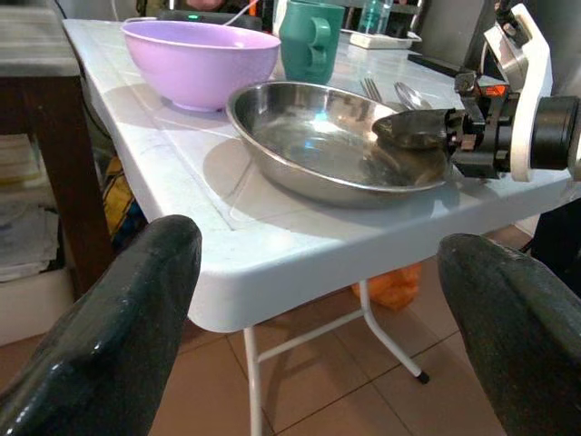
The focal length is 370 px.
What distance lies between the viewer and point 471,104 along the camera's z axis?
0.242 m

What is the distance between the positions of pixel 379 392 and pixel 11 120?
93.1 centimetres

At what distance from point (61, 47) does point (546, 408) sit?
0.625 m

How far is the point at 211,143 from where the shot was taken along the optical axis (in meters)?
0.295

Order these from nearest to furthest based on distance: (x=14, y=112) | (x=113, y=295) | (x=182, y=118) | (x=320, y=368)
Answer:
(x=113, y=295) → (x=182, y=118) → (x=14, y=112) → (x=320, y=368)

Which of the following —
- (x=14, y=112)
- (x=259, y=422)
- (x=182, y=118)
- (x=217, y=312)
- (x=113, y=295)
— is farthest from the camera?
(x=259, y=422)

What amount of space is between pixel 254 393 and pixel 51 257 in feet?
1.790

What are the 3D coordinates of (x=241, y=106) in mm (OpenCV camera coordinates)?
(-41, -82, 277)

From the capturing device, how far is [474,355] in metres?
0.081

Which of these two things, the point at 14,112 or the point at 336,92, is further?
the point at 14,112

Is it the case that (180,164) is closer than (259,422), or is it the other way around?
(180,164)

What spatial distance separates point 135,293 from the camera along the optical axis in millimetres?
63

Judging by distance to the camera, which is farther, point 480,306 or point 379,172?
point 379,172

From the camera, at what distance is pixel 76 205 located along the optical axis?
583 millimetres

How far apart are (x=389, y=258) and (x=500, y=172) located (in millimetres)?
104

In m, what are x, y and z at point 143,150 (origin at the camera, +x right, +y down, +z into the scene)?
(-0.116, -0.050, 0.279)

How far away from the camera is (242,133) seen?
0.749 ft

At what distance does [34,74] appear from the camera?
1.444 feet

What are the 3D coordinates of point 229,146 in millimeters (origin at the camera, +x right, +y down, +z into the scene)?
(-54, -55, 293)

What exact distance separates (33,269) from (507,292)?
975 millimetres

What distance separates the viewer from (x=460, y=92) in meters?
0.239

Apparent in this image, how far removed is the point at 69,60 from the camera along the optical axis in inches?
18.01

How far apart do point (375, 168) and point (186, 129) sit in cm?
16.1
